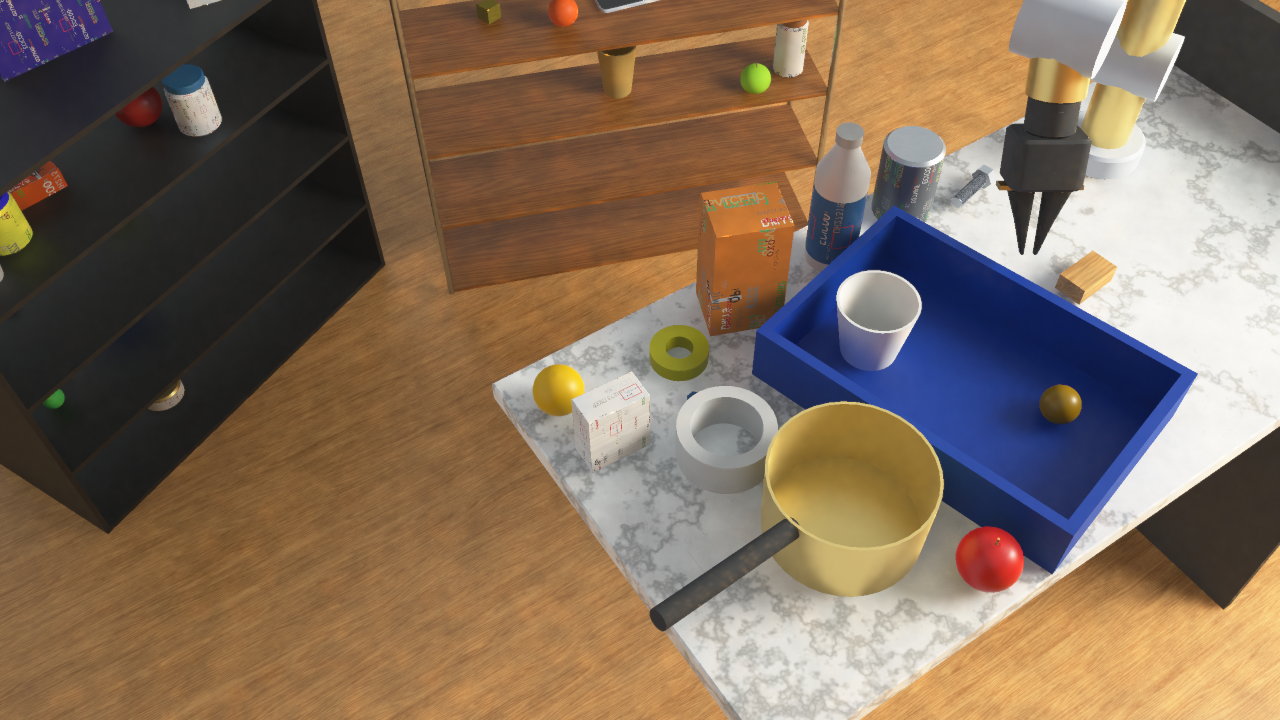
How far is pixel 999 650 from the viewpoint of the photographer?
202.8 centimetres

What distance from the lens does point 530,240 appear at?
104.65 inches

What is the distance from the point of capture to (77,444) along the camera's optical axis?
2.083 meters

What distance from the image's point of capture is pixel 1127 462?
3.749 ft

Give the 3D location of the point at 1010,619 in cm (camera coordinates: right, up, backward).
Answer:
(65.8, -46.1, -206.5)

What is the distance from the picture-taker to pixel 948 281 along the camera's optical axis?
136.8 cm

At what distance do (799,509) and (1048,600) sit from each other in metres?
1.094

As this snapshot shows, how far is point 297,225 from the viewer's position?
2.428 meters

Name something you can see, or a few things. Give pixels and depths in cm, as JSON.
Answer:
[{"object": "cup", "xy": [877, 312], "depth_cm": 132.8}]

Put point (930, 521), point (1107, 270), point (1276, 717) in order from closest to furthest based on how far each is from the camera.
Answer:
point (930, 521)
point (1107, 270)
point (1276, 717)

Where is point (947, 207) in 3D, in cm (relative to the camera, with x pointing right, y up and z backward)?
(39.1, 19.4, -147.8)

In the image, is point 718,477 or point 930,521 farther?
point 718,477

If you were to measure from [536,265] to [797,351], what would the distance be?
1.445 metres

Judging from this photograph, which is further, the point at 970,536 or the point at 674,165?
the point at 674,165

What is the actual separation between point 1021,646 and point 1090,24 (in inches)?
48.94

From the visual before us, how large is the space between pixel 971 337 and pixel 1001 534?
0.298 m

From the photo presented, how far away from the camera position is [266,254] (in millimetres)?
2376

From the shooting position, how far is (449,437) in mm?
2324
